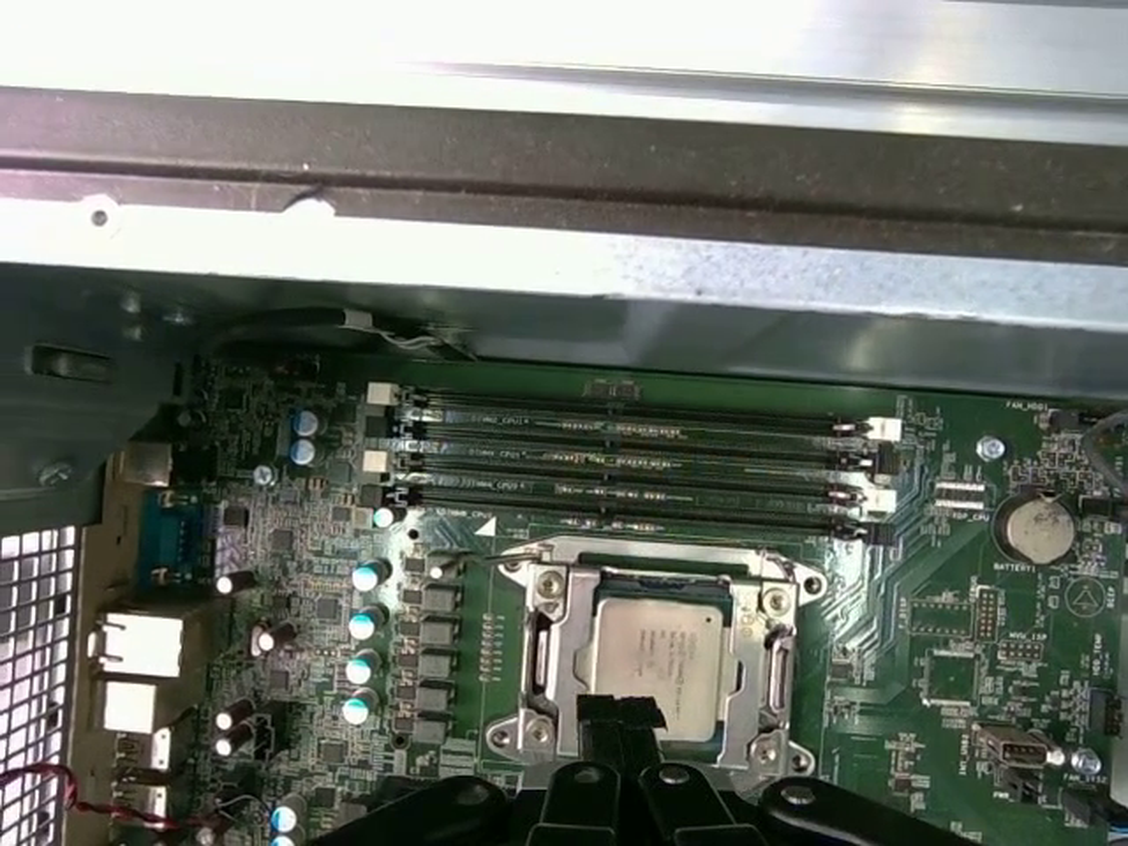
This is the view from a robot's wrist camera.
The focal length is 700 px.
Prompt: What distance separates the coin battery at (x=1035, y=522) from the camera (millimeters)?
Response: approximately 209 millimeters

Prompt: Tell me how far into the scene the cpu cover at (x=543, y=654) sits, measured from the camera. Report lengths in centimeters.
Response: approximately 21.5 centimeters

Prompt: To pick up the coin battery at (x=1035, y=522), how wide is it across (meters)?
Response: approximately 0.023 meters

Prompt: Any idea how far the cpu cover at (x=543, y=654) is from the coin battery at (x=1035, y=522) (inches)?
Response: approximately 6.1 inches

